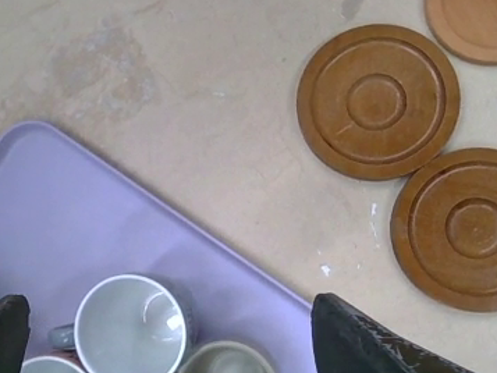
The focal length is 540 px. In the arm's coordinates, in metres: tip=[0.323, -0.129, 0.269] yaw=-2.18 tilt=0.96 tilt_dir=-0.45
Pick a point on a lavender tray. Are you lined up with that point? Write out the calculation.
Lavender tray: at (48, 223)
Going straight down, the gripper lands at: (259, 287)
Offset right in the picture: about -0.164 m
Offset up in the picture: about 0.049 m
Picture right, in the arm's axes = (cos(yaw), sin(yaw)) = (cos(-2.18), sin(-2.18)) = (-0.572, -0.820)
Picture up, in the arm's axes = (-sin(yaw), cos(yaw)) = (0.820, -0.572)
Move = offset right * picture right + offset up * picture up = -0.164 * (-0.572, -0.820) + 0.049 * (0.820, -0.572) = (0.134, 0.106) m
New position = tip + move = (0.323, -0.129) + (0.134, 0.106) = (0.457, -0.023) m
Length of the move = sqrt(0.134^2 + 0.106^2) = 0.171 m
Lined up (within 0.02 m)? 0.171 >= 0.02, so no
